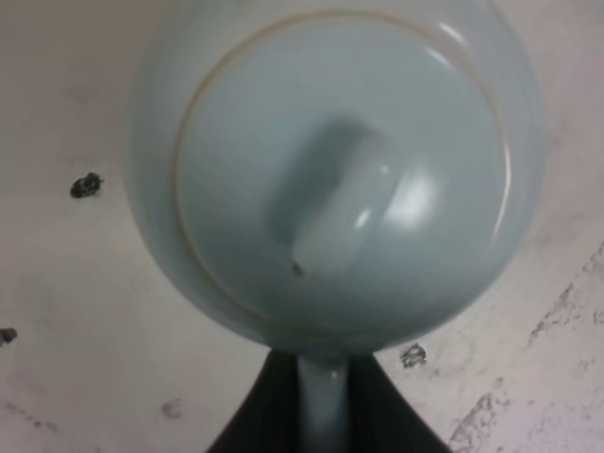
1. Along the viewing direction, how far away is the spot at pixel 588,106? Answer in m. Tell me briefly.
That's 0.228 metres.
2. How far into the scene is the spot at pixel 487,311, counting from the camera? Answer in m. Tell me briefly.
About 0.238 metres.
3. How far is the spot at pixel 66,431 from where the picture was taken? Answer in m. Tell me briefly.
Roughly 0.234 metres from the viewpoint.
4. What is the true 3D distance from the spot at pixel 121,263 to the spot at pixel 563,158? Answer in m. Tell me briefly.
That's roughly 0.180 metres.
